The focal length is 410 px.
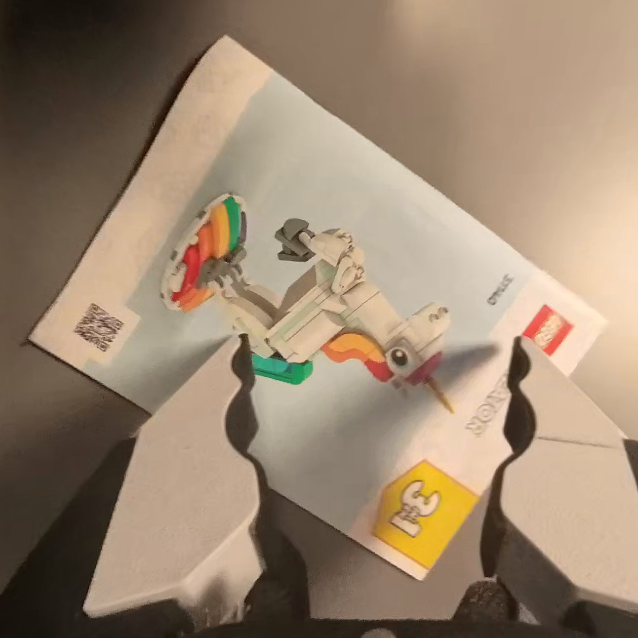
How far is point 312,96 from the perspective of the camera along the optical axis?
0.526 ft

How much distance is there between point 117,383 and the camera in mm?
162

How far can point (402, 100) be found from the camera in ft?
0.515

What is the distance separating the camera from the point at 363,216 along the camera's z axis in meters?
0.157

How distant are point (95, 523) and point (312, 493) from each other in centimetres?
9.4

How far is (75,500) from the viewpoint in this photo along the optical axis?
79 mm

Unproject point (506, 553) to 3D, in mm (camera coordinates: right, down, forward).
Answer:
(32, 41, 61)

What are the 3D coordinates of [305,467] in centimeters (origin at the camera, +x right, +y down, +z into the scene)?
(-0.4, 5.9, 15.5)

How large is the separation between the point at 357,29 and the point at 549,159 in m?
0.083

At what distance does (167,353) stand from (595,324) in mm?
164

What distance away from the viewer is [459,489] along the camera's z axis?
149 millimetres

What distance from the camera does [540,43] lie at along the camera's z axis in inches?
6.02

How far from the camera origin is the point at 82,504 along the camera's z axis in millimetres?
78
